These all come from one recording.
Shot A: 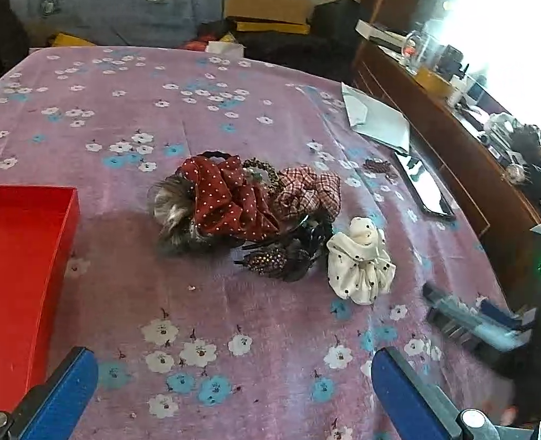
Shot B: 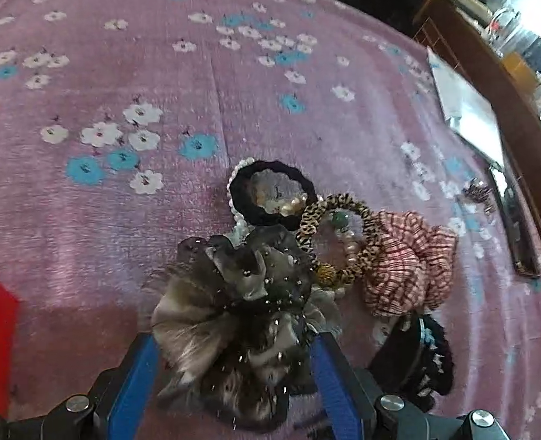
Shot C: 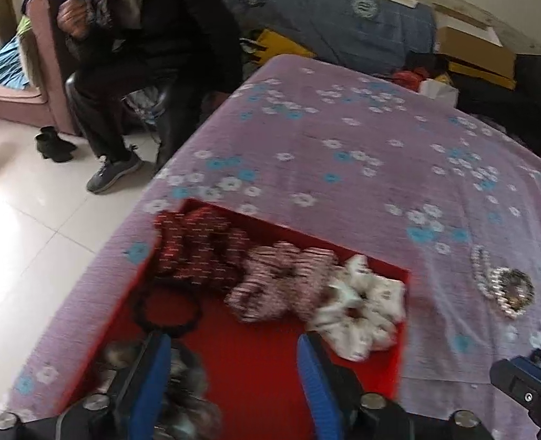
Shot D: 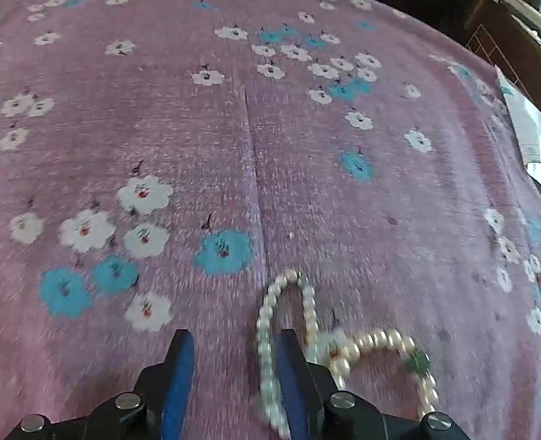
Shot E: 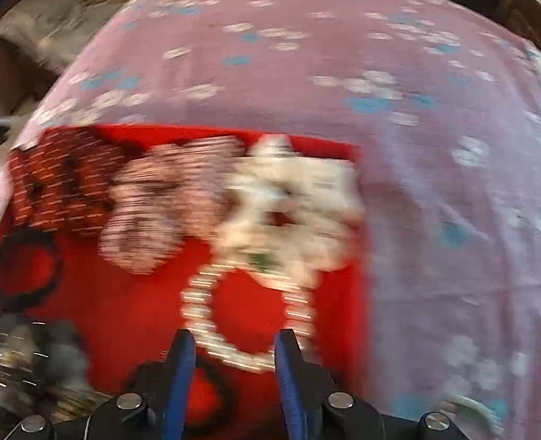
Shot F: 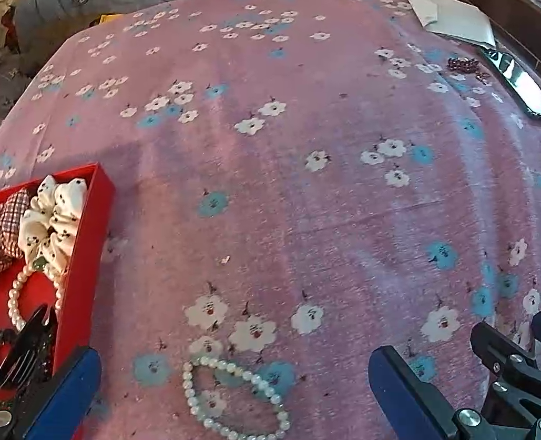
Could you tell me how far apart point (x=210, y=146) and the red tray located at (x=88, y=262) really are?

14.7 cm

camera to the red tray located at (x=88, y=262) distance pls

21.2 cm

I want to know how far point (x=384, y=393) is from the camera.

9.2 cm

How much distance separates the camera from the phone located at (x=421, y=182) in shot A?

53.7 cm

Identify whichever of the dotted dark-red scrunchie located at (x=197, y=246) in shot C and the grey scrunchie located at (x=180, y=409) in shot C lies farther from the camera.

The dotted dark-red scrunchie

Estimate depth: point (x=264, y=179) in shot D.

17.9 cm

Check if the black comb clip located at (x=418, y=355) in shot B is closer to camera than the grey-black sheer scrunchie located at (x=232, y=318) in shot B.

No

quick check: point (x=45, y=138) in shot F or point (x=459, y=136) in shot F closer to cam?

Point (x=459, y=136) in shot F

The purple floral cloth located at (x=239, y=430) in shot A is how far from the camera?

19.8 cm

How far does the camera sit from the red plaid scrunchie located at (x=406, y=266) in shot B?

19.6 cm

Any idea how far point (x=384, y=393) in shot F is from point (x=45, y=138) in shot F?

44.4 cm

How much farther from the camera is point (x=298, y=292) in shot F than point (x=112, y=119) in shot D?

3.0 cm

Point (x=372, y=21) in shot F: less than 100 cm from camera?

Yes

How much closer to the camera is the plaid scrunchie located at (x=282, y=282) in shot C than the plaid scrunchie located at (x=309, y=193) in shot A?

9.7 cm

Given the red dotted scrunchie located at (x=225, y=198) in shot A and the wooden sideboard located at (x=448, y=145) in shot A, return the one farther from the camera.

The wooden sideboard

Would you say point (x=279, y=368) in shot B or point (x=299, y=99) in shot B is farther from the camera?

Point (x=299, y=99) in shot B

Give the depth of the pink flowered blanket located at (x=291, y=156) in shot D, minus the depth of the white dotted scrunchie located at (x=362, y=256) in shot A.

-10.6 cm

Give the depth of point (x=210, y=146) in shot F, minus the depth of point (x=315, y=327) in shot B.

14.0 cm

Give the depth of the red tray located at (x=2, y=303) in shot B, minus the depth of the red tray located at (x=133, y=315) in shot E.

-6.4 cm

